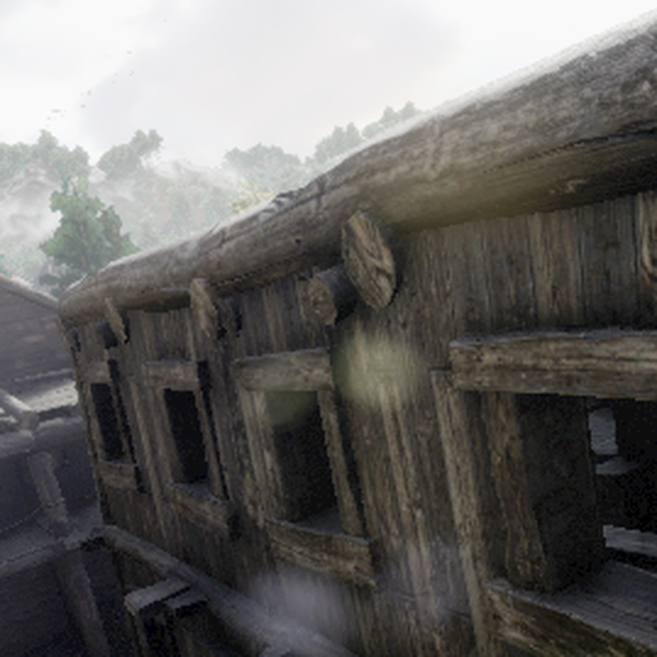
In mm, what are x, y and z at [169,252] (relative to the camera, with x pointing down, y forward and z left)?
(-539, 6332, 1236)

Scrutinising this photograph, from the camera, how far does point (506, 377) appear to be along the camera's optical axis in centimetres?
306

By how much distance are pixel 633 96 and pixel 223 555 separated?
5.25 metres

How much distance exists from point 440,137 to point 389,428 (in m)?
1.46

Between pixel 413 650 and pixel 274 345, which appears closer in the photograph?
pixel 413 650

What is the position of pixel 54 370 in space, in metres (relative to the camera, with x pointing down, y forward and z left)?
(1.07, 18.45, 6.37)

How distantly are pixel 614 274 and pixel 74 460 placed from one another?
17.3 metres

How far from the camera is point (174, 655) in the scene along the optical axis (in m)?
8.29

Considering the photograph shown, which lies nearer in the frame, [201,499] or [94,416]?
[201,499]

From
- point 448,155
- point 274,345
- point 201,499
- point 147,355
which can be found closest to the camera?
point 448,155

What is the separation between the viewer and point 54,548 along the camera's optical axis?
15.2 m

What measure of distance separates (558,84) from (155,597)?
5833mm

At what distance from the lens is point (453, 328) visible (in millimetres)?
3464

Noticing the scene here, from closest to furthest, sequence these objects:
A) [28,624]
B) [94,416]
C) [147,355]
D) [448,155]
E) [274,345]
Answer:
[448,155], [274,345], [147,355], [94,416], [28,624]

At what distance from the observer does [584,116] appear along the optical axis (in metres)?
2.67

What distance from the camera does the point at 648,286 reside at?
2611 millimetres

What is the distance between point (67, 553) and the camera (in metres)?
15.4

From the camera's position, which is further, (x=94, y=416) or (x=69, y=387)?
(x=69, y=387)

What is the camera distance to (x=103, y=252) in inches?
1395

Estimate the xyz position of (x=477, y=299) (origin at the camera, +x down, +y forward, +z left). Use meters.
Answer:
(-0.10, 3.31, -0.62)

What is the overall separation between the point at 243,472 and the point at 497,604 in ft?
9.08

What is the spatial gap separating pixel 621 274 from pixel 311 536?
9.49 feet

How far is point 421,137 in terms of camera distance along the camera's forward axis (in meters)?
3.43
